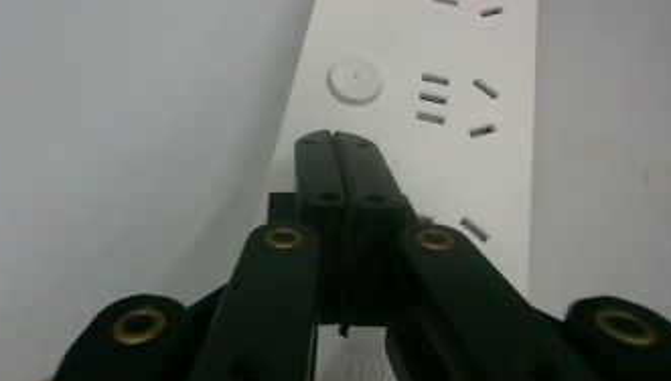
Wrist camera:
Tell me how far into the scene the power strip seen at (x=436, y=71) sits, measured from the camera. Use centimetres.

Approximately 13.2cm.

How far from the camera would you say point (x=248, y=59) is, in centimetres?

Its depth is about 16.2cm.

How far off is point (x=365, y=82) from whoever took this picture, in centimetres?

Roughly 12.6cm from the viewpoint.

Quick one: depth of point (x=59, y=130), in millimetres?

143mm from the camera.

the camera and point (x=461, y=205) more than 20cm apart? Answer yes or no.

no

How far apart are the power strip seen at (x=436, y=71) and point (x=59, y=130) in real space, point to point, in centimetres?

About 12.5cm apart.

